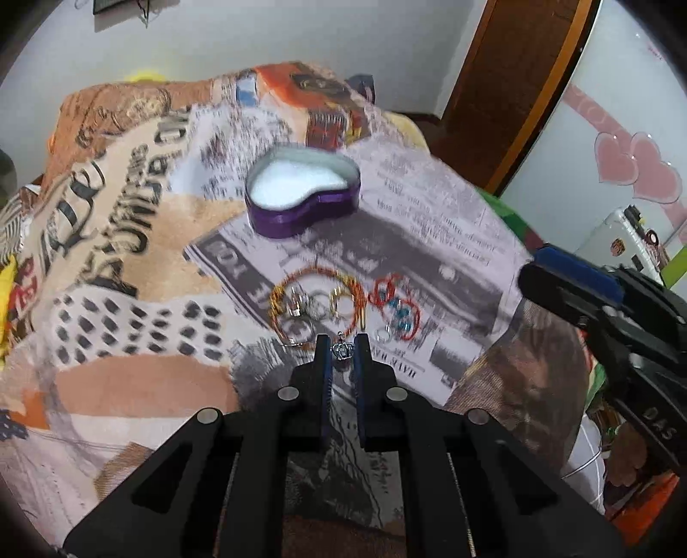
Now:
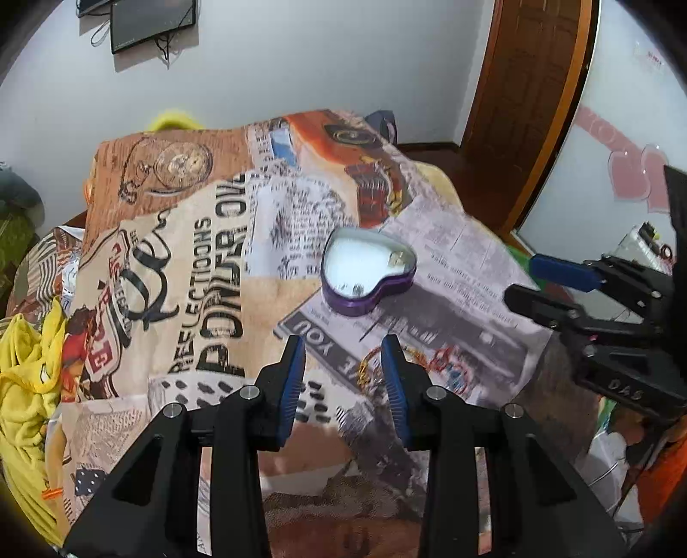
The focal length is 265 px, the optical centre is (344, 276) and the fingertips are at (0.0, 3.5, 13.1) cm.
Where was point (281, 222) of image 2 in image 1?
[217, 144]
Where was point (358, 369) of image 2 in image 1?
[271, 296]
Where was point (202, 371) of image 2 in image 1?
[92, 286]
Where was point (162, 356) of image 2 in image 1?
[66, 277]
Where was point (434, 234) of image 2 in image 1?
[390, 164]
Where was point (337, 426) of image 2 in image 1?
[229, 365]
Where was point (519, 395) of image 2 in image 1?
[492, 350]
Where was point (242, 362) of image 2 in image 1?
[137, 281]
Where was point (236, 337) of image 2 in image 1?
[137, 253]
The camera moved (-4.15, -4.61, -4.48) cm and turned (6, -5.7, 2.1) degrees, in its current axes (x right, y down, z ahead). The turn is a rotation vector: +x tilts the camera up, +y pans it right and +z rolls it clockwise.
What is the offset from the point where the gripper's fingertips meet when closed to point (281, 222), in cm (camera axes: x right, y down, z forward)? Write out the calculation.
Match in image 1: (217, 144)
Lens distortion: too large to triangulate
Estimated depth ~ 30.2 cm
Right of the camera ~ -7.4 cm
Down from the camera ~ -6.5 cm
From the fingertips = (right, down, depth) - fingertips = (-7.4, -6.5, 30.2) - (0.0, 3.5, 13.1) = (-7.4, -10.0, 17.1) cm
Would the fingertips close on that exact spot? no
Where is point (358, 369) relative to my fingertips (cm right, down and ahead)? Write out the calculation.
Match in image 1: (271, 296)
Lens distortion: small
Corrected for the turn = (271, 296) rotated by (-6, 5.7, -2.1) degrees = (299, 326)
Disparity in x = 299 - 358 = -59 px
Pixels from centre = 299 - 344 = -45 px
Depth = (focal length * move right - pixels from centre * move ahead) / disparity = (265 * (-4.15) - (-45) * (-4.48)) / (-59) = (-1099.75 - 201.6) / (-59) = -1301.35 / (-59) = 22.1 cm
Right of the camera ~ 1.2 cm
Down from the camera ~ 8.1 cm
From the fingertips = (right, down, depth) - fingertips = (1.2, 8.1, 22.1) - (0.0, 3.5, 13.1) = (1.2, 4.6, 9.0) cm
Would the fingertips close on that exact spot? no
